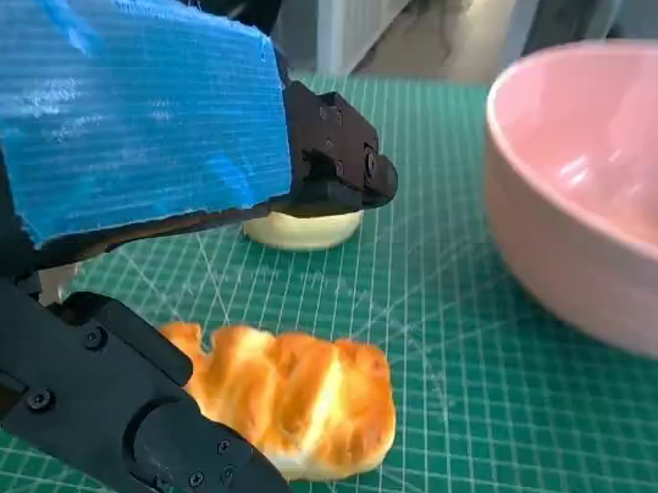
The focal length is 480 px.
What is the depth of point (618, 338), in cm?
20.9
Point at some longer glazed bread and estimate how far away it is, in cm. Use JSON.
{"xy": [308, 398], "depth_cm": 18.9}
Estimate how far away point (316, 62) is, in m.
1.590
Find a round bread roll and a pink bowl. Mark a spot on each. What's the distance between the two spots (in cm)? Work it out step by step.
Round bread roll: pixel (283, 232), depth ≈ 29.0 cm
Pink bowl: pixel (586, 116), depth ≈ 28.4 cm
Gap in the image plane ≈ 19.4 cm
Depth gap = 29.0 − 28.4 = 0.6 cm
Total distance = √(gap in the image plane² + depth gap²) = √(19.4² + 0.6²) = 19.4 cm
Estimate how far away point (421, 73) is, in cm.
172.0
